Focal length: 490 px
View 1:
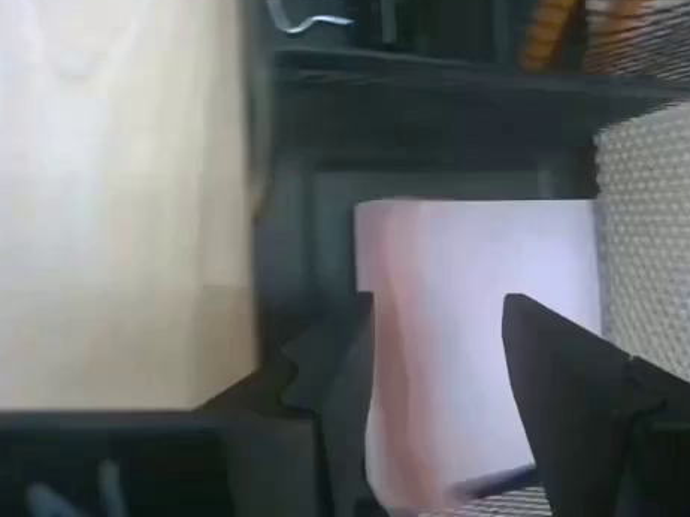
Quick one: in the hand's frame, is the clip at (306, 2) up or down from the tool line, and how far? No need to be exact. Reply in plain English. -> Should be 7 centimeters up.
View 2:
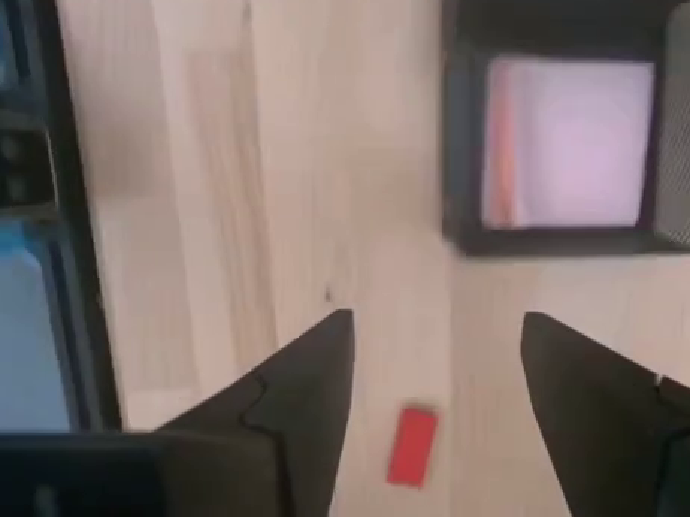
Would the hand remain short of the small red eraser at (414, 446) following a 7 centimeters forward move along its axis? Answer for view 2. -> Yep.
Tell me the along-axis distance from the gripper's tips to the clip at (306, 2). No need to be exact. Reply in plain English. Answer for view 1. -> About 5 centimeters along the axis.
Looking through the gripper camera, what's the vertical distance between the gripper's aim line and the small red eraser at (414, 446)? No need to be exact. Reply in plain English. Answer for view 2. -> Looks like 15 centimeters down.
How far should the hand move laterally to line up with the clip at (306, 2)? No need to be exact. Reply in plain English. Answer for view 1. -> I'd say 3 centimeters left.
